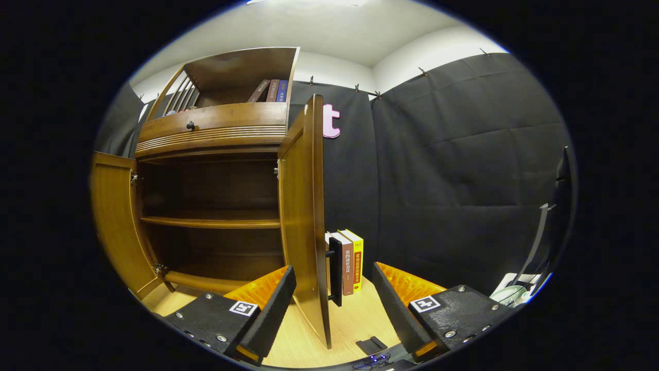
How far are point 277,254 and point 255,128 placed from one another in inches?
28.12

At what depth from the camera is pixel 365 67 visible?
1581 mm

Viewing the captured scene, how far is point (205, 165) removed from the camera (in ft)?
2.159

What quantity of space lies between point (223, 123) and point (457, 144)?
3.160 feet

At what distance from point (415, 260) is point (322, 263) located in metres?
0.913

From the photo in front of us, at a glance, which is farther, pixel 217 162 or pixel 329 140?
pixel 329 140

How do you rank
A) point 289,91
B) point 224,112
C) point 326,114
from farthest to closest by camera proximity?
point 326,114 → point 289,91 → point 224,112

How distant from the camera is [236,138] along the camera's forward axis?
0.360m

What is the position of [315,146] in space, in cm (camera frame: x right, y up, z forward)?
(-1.5, 4.7, 15.5)

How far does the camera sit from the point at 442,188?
0.705 meters

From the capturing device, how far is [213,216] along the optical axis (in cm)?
47.9

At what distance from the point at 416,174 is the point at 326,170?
55.2 cm

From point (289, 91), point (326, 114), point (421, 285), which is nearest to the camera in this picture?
point (421, 285)

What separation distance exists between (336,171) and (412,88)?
33.74 inches

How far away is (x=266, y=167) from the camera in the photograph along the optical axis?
0.745 meters

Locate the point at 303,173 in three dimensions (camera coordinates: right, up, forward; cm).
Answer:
(-3.1, 2.0, 18.4)

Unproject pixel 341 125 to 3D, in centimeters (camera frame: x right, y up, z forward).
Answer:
(7.1, 50.3, 106.5)

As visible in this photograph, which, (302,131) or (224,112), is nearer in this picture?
(302,131)

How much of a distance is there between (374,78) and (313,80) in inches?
44.63

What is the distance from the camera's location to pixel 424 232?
2.567 ft

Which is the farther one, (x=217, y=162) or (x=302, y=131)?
(x=217, y=162)

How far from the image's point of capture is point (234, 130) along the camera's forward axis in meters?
0.360

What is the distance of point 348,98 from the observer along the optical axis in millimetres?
1096
